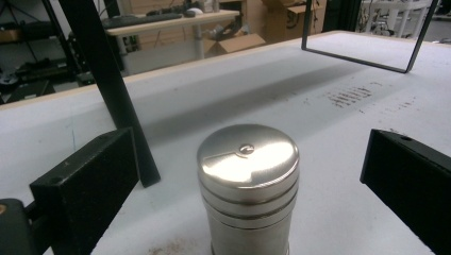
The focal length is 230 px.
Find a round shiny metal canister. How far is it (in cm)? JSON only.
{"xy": [248, 154], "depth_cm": 9.1}
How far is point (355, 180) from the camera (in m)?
0.180
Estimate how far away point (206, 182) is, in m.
0.086
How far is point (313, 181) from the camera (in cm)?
18.2
